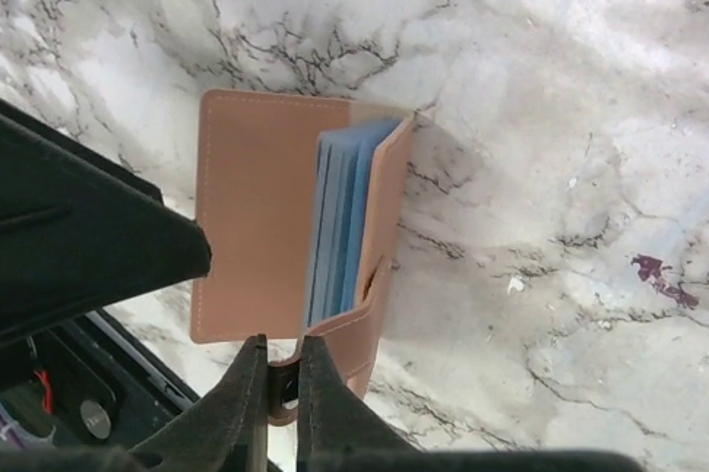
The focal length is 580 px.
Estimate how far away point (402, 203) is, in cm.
24.2
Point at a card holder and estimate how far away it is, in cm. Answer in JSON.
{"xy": [256, 173], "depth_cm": 22.6}
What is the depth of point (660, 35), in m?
0.179
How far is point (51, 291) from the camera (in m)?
0.129
